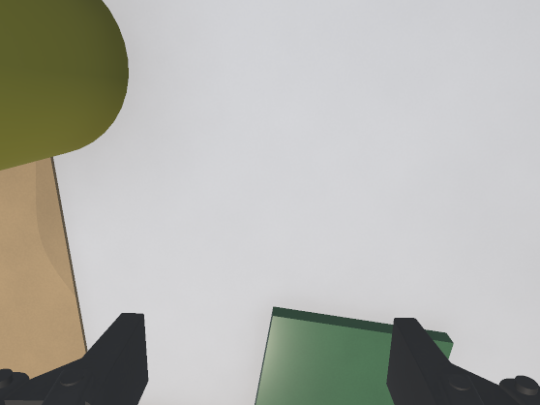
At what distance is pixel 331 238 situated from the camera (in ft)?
0.528

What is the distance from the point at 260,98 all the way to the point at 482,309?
0.129 meters

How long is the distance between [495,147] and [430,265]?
53 millimetres

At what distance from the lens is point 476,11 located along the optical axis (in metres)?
0.138

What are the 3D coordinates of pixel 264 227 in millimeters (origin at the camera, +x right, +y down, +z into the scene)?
(-2, 10, 160)

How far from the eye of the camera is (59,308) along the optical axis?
169 mm

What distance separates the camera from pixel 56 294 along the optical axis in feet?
0.550

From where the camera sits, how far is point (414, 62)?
0.469ft

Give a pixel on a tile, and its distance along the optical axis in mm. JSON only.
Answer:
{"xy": [327, 376], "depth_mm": 169}

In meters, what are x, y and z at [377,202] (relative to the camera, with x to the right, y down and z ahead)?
(0.043, 0.000, 0.157)

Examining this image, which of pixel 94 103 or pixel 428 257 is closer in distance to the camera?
pixel 94 103

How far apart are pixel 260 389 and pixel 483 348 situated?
0.327 ft

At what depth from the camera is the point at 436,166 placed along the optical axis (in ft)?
0.500

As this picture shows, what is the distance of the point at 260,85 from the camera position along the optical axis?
14.6cm

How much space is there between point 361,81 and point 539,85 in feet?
0.218

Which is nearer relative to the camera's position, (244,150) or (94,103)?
(94,103)

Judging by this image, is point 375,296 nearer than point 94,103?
No

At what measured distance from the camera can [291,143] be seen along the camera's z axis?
0.151 metres
